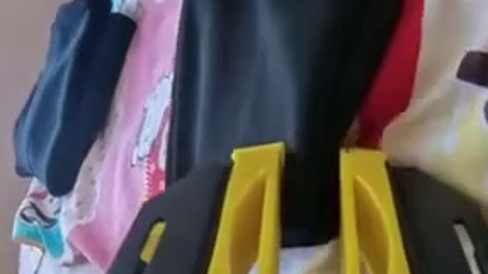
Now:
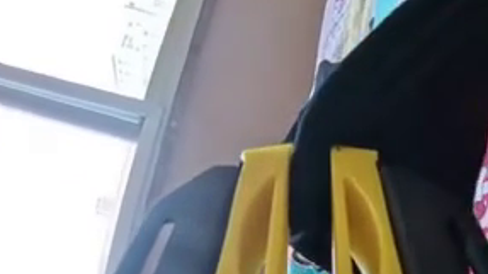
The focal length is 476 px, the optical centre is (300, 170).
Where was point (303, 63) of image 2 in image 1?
hidden
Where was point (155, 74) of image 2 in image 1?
out of view
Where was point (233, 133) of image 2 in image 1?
out of view
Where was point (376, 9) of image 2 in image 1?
out of view
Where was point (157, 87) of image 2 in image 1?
out of view
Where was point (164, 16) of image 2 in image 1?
out of view
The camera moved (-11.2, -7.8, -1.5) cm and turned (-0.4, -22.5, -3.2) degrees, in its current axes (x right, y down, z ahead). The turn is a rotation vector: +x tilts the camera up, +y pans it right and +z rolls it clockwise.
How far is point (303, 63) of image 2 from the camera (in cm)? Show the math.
Match in image 1: hidden, so can't triangulate
Depth ≈ 139.0 cm
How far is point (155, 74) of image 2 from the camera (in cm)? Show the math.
Match in image 1: out of view, so can't triangulate
Depth ≈ 141.5 cm
